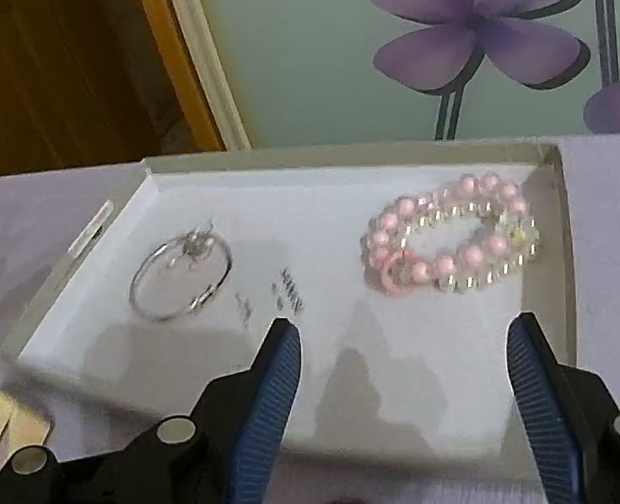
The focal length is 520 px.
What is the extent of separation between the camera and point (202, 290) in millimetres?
294

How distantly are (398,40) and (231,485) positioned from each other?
2.087 feet

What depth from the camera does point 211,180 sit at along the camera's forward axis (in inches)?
14.41

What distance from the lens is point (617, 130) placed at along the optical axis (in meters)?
0.606

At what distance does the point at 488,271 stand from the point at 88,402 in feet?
0.700

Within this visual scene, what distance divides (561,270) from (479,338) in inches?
1.97

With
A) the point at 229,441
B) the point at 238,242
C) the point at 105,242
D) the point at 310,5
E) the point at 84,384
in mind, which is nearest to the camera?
the point at 229,441

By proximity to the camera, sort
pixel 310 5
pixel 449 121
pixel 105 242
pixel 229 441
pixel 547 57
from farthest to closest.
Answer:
pixel 449 121
pixel 310 5
pixel 547 57
pixel 105 242
pixel 229 441

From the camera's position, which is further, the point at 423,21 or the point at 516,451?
the point at 423,21

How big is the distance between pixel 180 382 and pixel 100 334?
0.075 meters

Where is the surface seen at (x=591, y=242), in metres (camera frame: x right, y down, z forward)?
(0.143, -0.002, 0.238)

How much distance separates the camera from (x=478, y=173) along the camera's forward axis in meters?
0.285

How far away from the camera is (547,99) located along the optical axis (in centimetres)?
61.2

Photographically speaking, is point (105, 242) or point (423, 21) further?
point (423, 21)

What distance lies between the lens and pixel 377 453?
172mm

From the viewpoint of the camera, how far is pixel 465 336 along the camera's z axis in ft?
0.734

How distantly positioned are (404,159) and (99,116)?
1737mm

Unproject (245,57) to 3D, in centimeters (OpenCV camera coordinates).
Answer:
(-10.0, -27.4, 70.8)

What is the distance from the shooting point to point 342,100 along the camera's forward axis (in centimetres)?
71.2

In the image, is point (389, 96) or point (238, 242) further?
point (389, 96)

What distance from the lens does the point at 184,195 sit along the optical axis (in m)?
0.372

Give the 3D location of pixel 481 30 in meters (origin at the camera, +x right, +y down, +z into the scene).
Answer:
(0.206, -0.273, 0.575)

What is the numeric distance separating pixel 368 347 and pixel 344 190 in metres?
0.120
